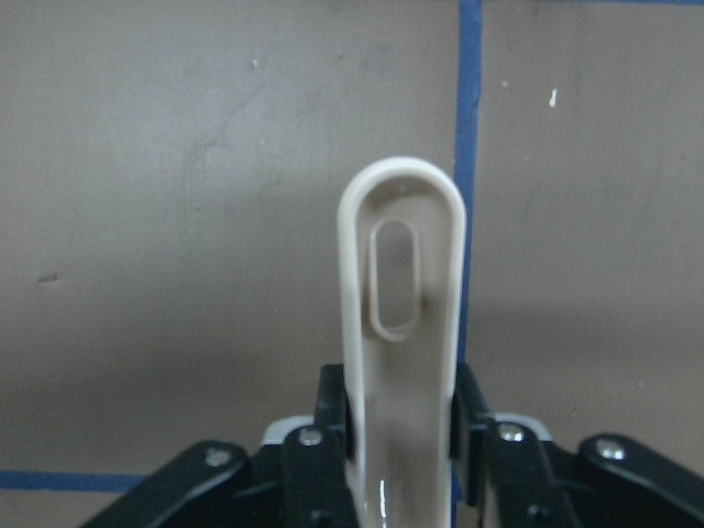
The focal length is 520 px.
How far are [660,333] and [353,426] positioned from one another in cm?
17.6

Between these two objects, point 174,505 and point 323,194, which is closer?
point 174,505

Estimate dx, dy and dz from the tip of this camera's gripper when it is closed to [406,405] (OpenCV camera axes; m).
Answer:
(0.003, 0.007, 0.004)

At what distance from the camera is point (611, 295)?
24.3 cm

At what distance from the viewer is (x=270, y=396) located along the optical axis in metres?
0.249

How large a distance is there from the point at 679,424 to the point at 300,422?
215 millimetres

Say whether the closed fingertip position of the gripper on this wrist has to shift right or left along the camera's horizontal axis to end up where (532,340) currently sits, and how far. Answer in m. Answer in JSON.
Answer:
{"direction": "right", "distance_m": 0.071}

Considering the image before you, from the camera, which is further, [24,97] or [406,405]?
[24,97]

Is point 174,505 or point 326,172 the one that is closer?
point 174,505

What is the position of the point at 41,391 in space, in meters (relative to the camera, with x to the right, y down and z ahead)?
(-0.156, 0.063, 0.250)

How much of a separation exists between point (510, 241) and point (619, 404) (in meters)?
0.096

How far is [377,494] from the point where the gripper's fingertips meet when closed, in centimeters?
4.4

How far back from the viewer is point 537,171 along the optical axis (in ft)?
0.777

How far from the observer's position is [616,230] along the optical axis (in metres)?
0.240

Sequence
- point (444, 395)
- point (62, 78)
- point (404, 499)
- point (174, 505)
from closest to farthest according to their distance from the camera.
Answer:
point (174, 505) < point (444, 395) < point (404, 499) < point (62, 78)

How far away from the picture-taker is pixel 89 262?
243 mm

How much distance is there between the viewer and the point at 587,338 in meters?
0.245

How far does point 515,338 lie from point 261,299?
0.401 ft

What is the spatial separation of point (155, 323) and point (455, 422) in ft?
0.538

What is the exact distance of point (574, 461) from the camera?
108 millimetres

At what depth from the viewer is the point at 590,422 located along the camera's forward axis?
0.249 metres

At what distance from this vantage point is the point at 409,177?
0.133 m

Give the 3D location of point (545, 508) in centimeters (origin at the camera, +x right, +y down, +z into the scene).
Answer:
(2.8, 3.7, 7.7)

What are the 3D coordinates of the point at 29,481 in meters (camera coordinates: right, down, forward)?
(-0.166, 0.109, 0.255)

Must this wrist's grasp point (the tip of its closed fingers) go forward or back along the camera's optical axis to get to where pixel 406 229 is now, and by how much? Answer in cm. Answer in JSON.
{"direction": "forward", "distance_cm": 6.8}

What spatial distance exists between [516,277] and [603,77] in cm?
9.9

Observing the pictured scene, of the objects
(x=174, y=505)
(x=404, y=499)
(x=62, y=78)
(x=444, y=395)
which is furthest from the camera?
(x=62, y=78)
